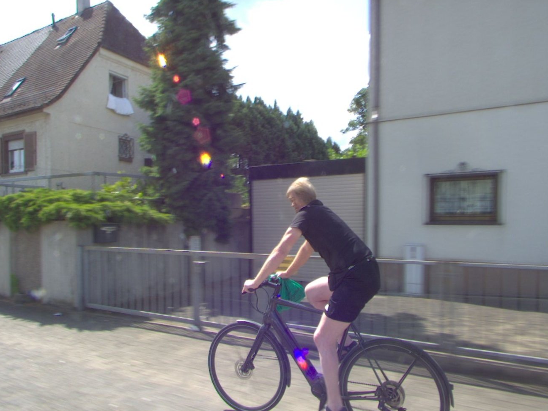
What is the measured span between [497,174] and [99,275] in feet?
23.4

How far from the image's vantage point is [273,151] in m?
18.6

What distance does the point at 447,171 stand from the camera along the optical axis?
8.05 meters

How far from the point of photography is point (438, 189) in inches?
334

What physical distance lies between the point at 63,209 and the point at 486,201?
744 centimetres

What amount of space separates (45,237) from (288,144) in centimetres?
1317

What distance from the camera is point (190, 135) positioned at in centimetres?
848

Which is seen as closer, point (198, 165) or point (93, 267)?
point (93, 267)

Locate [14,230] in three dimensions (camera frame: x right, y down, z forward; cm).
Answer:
(-471, 43, 720)

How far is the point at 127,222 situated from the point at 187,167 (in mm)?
1845

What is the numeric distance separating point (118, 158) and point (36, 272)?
10.1 metres

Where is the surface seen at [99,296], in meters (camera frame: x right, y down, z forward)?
(-2.98, 1.49, 6.82)

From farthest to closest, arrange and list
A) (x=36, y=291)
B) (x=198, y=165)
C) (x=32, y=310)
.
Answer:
(x=198, y=165), (x=36, y=291), (x=32, y=310)

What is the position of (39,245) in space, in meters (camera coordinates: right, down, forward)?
(-4.23, 0.68, 7.20)

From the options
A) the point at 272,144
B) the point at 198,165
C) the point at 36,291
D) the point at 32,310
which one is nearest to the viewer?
the point at 32,310

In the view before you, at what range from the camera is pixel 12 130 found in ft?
50.0

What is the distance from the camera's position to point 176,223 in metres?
8.66

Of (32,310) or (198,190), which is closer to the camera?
(32,310)

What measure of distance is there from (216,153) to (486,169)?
5.18 m

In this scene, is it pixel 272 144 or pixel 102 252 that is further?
pixel 272 144

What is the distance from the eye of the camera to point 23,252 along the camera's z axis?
7.44 meters

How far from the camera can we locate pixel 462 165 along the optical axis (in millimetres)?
7913

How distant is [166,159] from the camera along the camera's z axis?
336 inches
